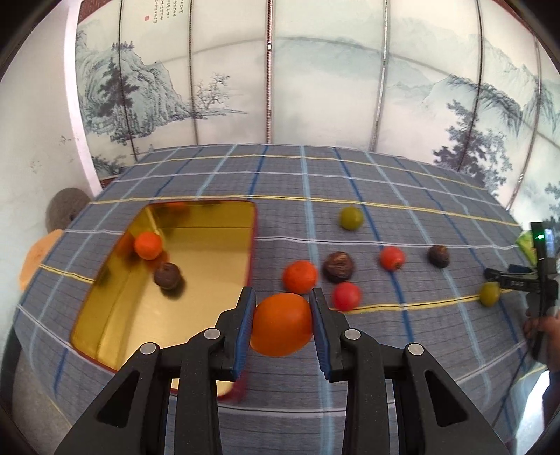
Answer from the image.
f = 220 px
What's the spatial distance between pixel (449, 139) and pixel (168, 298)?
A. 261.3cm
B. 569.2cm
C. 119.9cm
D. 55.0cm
C
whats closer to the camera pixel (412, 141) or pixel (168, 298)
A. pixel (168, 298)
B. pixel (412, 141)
A
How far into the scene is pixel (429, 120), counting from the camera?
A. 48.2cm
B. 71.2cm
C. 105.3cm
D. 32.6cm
B
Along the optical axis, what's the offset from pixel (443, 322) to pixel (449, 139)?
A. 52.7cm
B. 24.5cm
A
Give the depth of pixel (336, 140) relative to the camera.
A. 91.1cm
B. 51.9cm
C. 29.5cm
A
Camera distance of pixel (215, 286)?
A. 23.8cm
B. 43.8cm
A
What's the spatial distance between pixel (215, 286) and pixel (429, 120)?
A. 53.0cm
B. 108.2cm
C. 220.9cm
B
